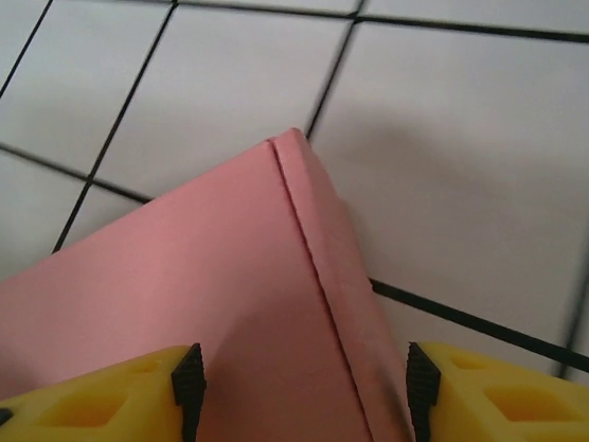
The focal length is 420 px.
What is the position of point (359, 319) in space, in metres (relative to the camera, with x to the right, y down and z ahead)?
(0.015, 0.022, 0.094)

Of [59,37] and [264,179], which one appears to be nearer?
[264,179]

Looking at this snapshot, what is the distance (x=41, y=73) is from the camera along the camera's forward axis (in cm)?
23.4

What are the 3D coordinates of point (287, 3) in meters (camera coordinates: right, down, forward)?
(-0.003, -0.097, 0.183)

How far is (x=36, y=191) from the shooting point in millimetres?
209

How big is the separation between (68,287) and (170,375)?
0.070 metres

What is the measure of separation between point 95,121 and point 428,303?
0.177 meters

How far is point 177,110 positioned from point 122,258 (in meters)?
0.092

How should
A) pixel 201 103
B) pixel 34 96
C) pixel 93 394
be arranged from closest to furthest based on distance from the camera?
pixel 93 394 < pixel 201 103 < pixel 34 96

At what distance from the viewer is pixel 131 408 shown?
0.065 meters

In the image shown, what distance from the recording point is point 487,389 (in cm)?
6.9

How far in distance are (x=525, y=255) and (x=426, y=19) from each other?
95mm

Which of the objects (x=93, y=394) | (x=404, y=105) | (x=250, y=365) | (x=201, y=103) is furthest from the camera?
(x=201, y=103)

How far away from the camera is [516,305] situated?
122 mm

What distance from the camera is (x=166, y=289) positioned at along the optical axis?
0.111 m

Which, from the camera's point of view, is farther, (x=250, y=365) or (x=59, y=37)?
(x=59, y=37)

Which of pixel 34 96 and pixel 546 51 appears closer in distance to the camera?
pixel 546 51

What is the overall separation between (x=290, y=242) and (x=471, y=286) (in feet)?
0.211

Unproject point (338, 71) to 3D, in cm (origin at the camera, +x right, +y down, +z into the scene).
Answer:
(1.7, -5.9, 16.5)

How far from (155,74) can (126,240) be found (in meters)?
0.111

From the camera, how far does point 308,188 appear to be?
101 mm

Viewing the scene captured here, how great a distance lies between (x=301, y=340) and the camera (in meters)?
0.092

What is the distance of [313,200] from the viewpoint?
10.0 cm
